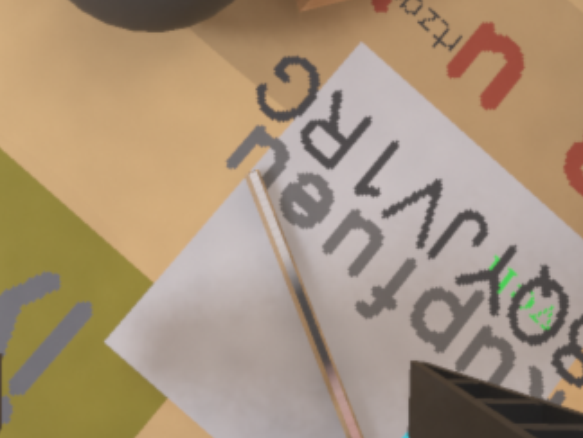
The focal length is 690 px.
Q: From the jaws, how far left or right is the driver bit, in cm? Answer in a sentence.
A: My estimate is 2.1cm right.
Q: From the jaws, how far left or right is the spot at pixel (402, 292), in cm? Answer in a sentence.
A: My estimate is 4.4cm right.
Q: From the jaws, how far left or right is the spot at pixel (150, 260), in cm? Answer in a sentence.
A: My estimate is 1.2cm left.
Q: in gripper frame, up/down to the driver bit, in cm? Tell me briefly.
A: Approximately 0.8cm up.
Q: From where this photo was taken, how far away is the driver bit, in cm? Tell me briefly.
A: Close to 15.1cm.
